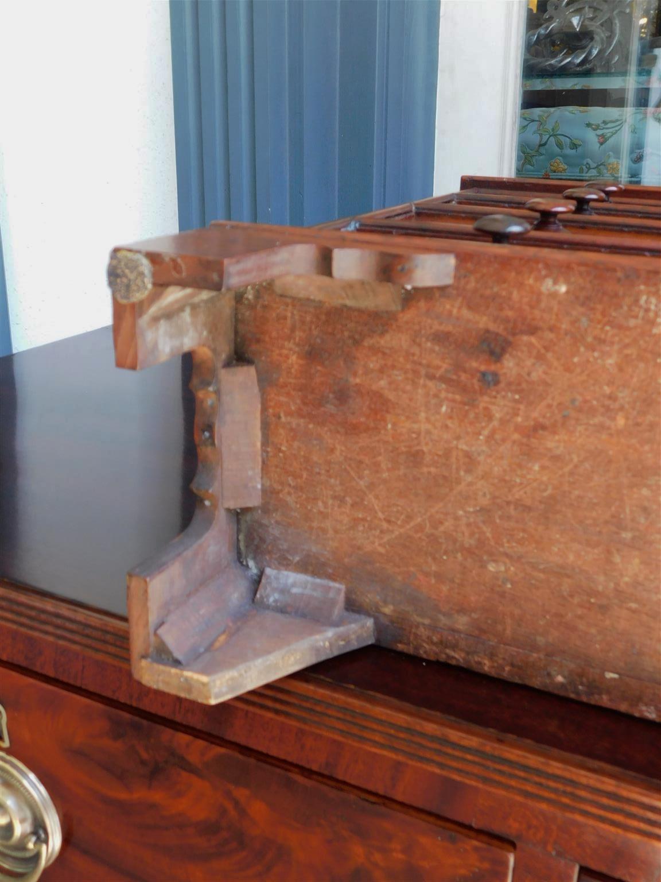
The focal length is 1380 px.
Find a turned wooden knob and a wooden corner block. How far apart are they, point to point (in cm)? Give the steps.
Turned wooden knob: pixel (501, 227), depth ≈ 70.8 cm
Wooden corner block: pixel (253, 635), depth ≈ 73.8 cm
Gap across the image ≈ 25.0 cm
Depth gap = 73.8 - 70.8 = 3.0 cm
Total distance = √(gap across the image² + depth gap²) = √(25.0² + 3.0²) = 25.2 cm
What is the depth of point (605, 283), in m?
0.65
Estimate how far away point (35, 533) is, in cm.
89.0
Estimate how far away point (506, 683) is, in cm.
73.3
